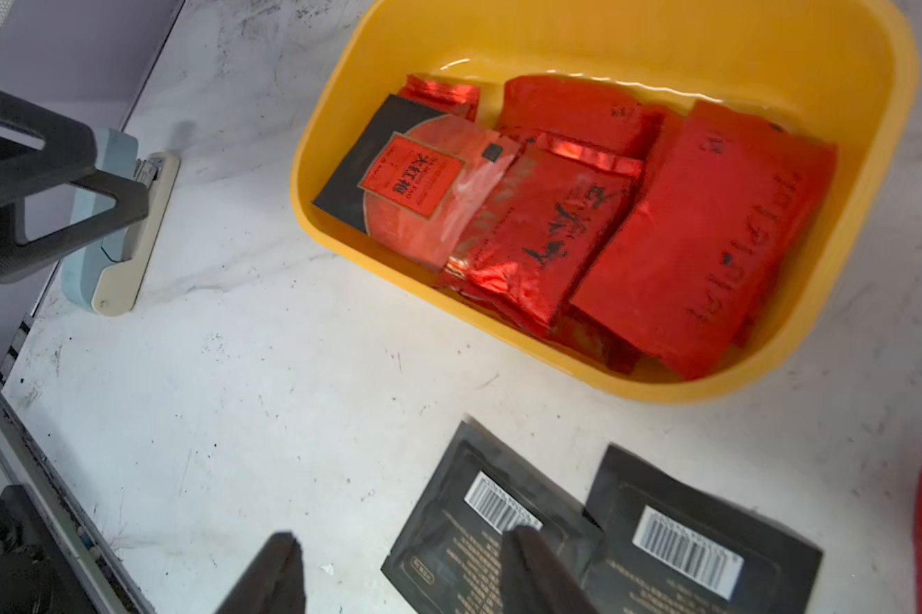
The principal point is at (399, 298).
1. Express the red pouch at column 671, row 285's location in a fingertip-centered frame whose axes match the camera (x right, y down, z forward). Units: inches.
(4.1, -2.0, 3.3)
